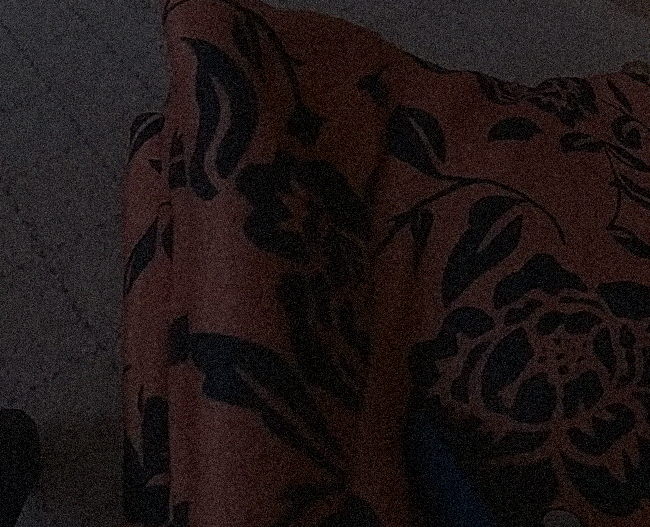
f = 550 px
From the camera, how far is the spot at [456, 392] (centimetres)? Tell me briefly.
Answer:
11.9 centimetres from the camera.
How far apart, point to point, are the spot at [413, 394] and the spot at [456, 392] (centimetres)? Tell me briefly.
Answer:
Just about 1.1 centimetres.
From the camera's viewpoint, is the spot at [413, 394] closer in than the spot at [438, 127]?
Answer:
Yes
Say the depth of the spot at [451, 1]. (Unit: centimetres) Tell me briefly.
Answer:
34.2 centimetres from the camera.
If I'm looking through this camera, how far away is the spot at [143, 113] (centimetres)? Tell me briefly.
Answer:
About 18.6 centimetres from the camera.
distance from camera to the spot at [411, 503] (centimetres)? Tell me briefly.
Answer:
Close to 10.1 centimetres.
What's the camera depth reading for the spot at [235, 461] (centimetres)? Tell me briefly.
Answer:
That's 8.2 centimetres.
